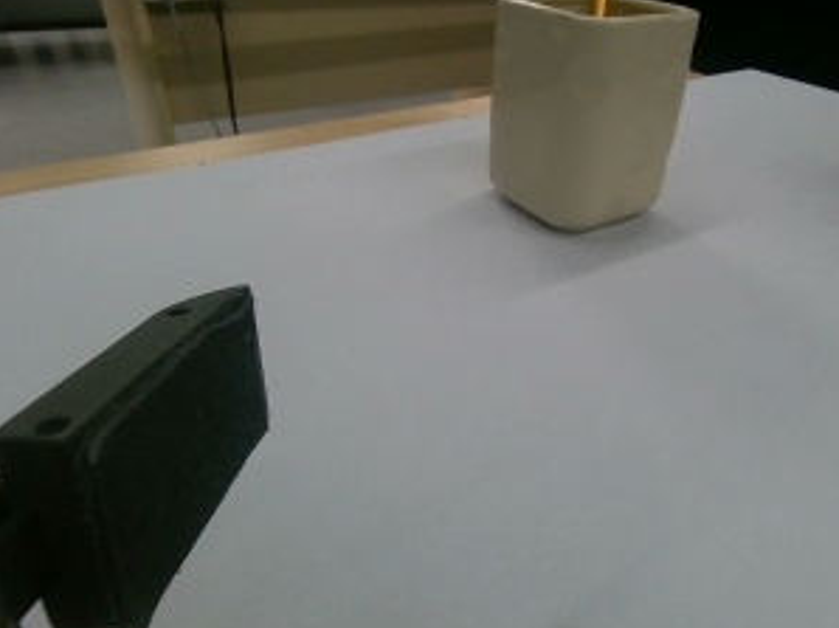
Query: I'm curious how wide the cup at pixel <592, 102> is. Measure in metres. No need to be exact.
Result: 0.09 m
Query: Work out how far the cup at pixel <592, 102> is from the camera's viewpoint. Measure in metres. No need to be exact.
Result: 0.28 m
